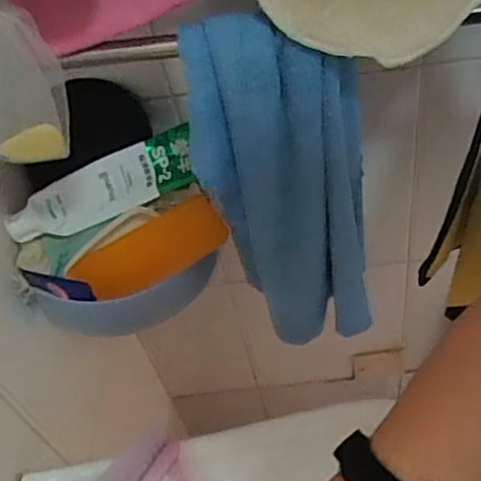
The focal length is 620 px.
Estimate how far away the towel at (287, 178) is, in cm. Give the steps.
Endpoints: (260, 15), (296, 344)
True span ≈ 27.3 cm
Span in pixels = √((296 - 260)² + (344 - 15)²) = 331 px
Depth = focal length × true span / span in pixels = 620 × 27.3 / 331 = 51.1 cm
